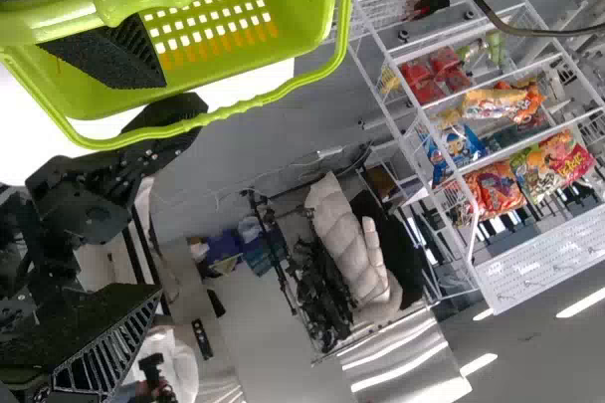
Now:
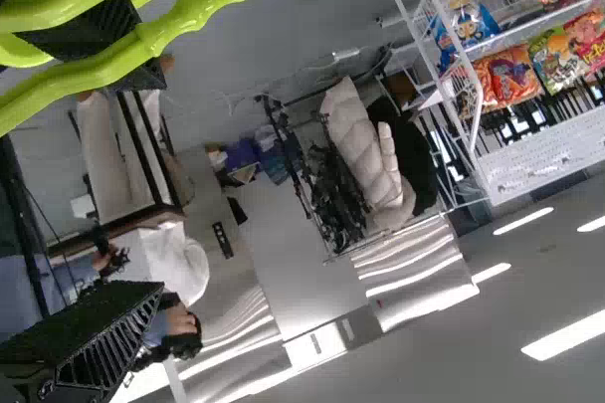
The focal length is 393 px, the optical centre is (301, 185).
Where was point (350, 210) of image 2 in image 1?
[337, 306]
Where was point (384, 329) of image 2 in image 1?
out of view
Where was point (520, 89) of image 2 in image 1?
[508, 200]
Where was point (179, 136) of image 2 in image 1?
[163, 229]
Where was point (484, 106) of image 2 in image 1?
[477, 218]
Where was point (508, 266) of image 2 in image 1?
[495, 356]
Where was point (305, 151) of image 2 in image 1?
[291, 245]
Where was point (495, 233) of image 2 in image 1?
[475, 319]
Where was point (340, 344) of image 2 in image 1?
out of view
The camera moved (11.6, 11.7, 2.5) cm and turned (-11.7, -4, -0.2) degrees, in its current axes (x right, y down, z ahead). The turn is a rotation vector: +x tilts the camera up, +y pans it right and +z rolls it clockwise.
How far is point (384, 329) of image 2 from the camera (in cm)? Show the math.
Same point in image 1: out of view, so can't triangulate
Estimated depth ≈ 372.8 cm
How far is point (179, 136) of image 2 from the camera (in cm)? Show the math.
Same point in image 1: (163, 229)
Lens distortion: small
Corrected for the turn = (163, 229) rotated by (11.7, 4, 0.2) degrees = (193, 148)
Disparity in x = 193 - 179 = 14 px
Pixels from centre = 193 - 301 = -108 px
Depth = (focal length * move right - pixels from centre * move ahead) / disparity = (393 * 11.6 - (-108) * 2.5) / 14 = (4558.8 - (-270)) / 14 = 4828.8 / 14 = 344.9 cm
